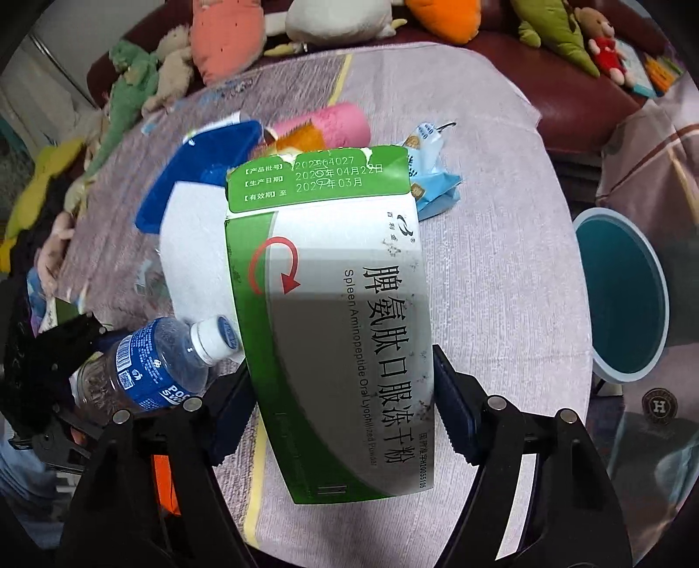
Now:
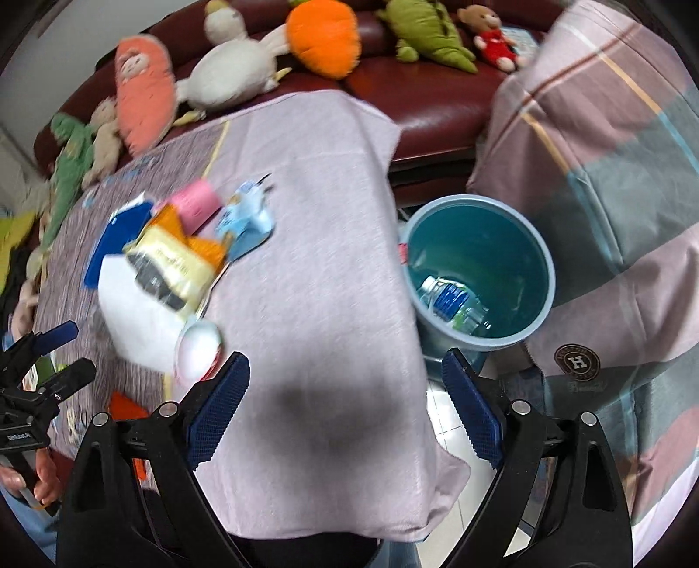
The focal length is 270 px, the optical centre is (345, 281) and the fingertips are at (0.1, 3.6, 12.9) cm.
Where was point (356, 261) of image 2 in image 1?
[558, 268]
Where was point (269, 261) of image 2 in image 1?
[452, 241]
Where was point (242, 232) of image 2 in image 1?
[443, 191]
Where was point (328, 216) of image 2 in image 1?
[523, 200]
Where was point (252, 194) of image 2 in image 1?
[431, 142]
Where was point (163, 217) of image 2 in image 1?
[301, 138]
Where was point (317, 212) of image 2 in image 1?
[509, 190]
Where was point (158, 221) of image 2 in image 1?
[292, 143]
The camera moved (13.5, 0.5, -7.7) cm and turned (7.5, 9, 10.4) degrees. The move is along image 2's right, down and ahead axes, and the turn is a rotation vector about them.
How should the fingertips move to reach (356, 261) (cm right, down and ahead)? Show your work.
In image 1: (558, 268)
Lens distortion: too large to triangulate
Depth by eye ≈ 27.8 cm
Right of the camera = (x − centre x) × depth / focal length = (356 − 345) × 27.8 / 270 = 1.1 cm
Down from the camera = (y − centre y) × depth / focal length = (261 − 281) × 27.8 / 270 = -2.1 cm
From the fingertips = (right, down, depth) − fingertips = (1.1, -2.1, 27.8) − (0.1, 3.6, 12.9) = (1.0, -5.7, 14.9) cm
Between the fingers? no
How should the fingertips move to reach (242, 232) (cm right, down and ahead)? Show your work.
In image 1: (443, 191)
Lens distortion: too large to triangulate
Depth by eye ≈ 26.4 cm
Right of the camera ≈ -10.8 cm
Down from the camera ≈ -5.1 cm
From the fingertips = (right, down, depth) − fingertips = (-10.8, -5.1, 26.4) − (0.1, 3.6, 12.9) = (-10.9, -8.7, 13.5) cm
Between the fingers? no
